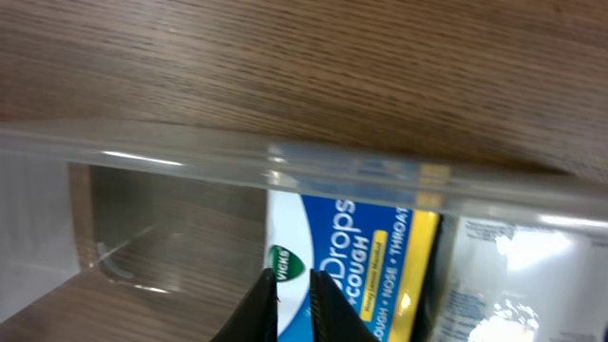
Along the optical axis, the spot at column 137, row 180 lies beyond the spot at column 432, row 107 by three centimetres.
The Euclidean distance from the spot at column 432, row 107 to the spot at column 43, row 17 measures twenty-two centimetres.
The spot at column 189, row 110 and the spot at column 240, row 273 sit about ten centimetres from each other.
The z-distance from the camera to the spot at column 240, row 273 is twenty centimetres.
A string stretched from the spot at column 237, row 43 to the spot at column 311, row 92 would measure five centimetres.
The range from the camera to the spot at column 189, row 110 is eighteen centimetres.
